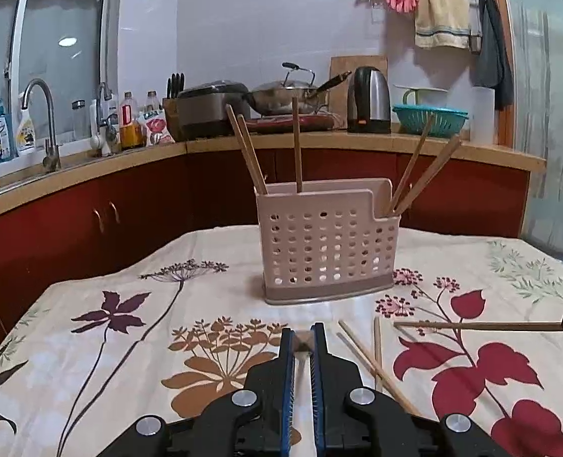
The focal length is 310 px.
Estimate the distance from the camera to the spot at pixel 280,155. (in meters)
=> About 0.924 m.
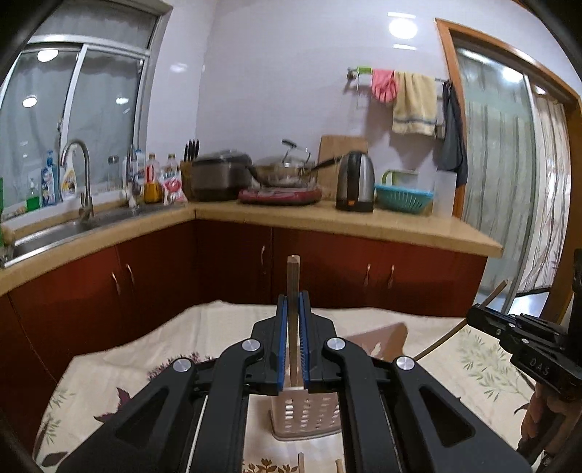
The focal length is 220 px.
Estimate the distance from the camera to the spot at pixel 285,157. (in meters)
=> About 0.840 m.
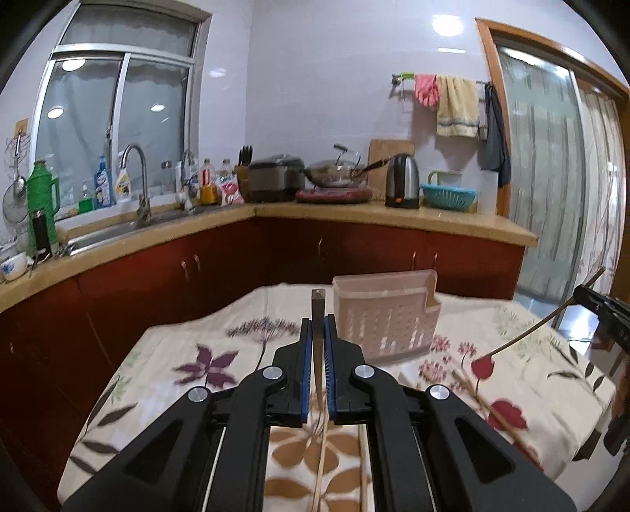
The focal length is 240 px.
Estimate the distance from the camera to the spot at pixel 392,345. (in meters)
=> About 0.376 m.
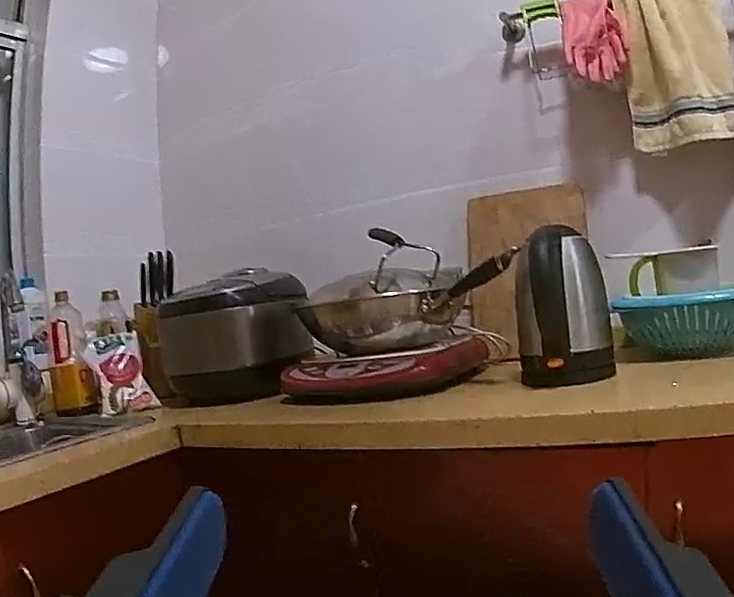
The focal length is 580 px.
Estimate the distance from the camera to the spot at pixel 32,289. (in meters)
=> About 1.236 m.
